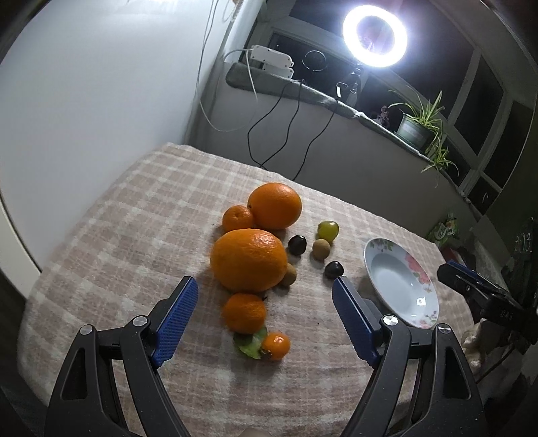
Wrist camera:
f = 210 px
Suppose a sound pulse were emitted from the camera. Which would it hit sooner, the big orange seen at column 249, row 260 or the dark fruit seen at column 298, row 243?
the big orange
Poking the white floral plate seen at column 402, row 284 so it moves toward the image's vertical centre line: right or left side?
right
